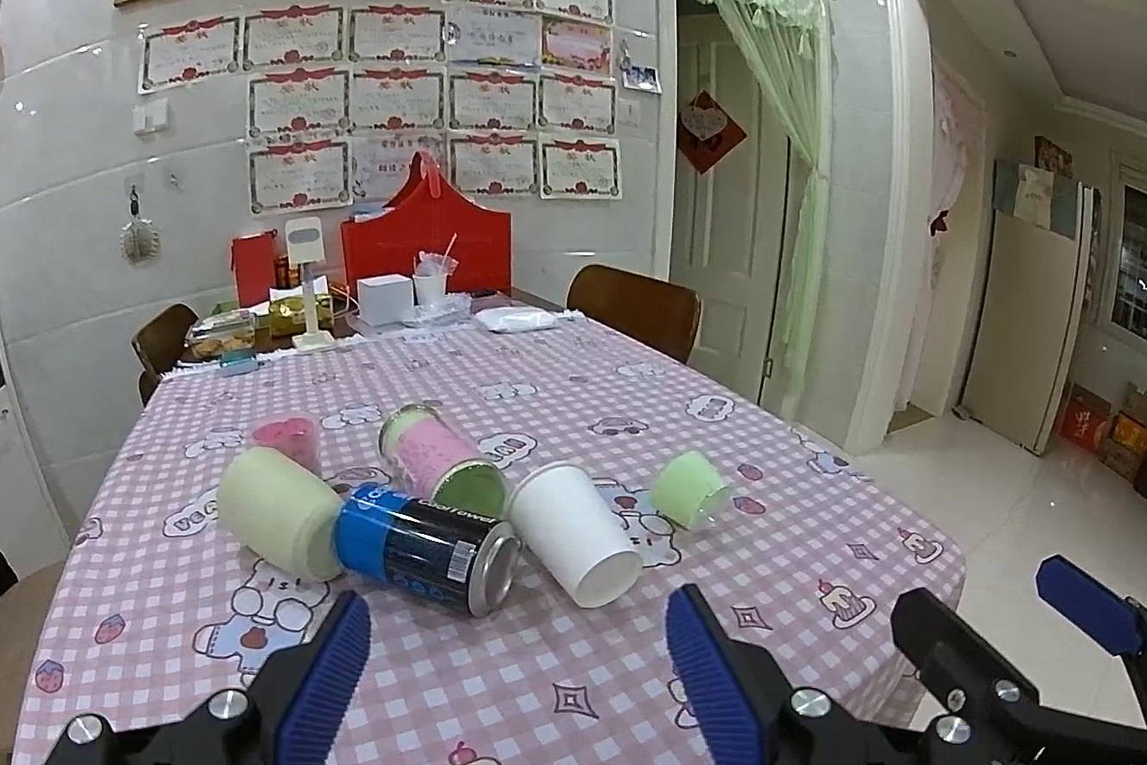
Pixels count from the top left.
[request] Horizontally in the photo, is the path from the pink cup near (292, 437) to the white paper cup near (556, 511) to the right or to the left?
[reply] Right.
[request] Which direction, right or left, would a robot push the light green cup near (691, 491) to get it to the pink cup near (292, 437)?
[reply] Left.
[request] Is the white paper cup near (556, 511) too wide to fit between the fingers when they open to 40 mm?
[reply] Yes.
